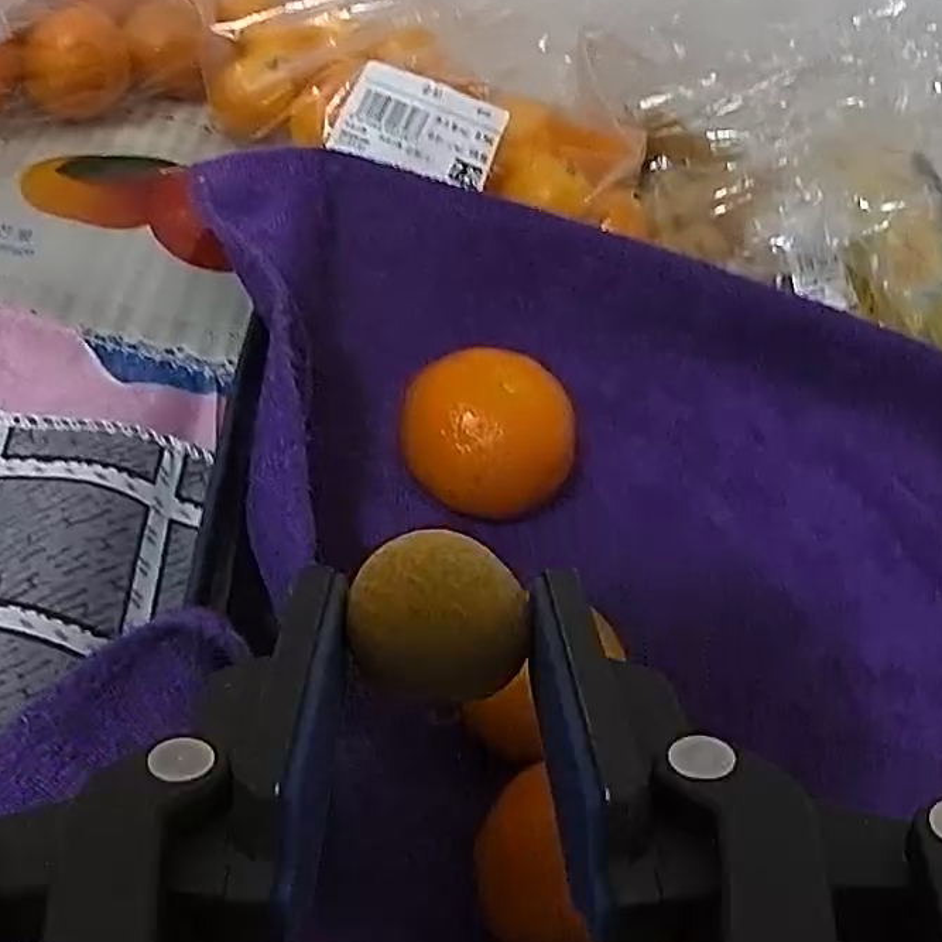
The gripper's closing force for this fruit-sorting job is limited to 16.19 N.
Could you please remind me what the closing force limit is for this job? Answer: The closing force limit for this job is 16.19 N.
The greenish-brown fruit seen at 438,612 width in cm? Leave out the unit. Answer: 2.4
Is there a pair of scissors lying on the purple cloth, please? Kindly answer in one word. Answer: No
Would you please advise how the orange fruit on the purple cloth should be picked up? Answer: Please grip it gently around its sides so that the skin isn't bruised or punctured.
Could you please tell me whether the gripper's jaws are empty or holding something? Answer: The gripper's jaws are holding a round, brownish fruit.
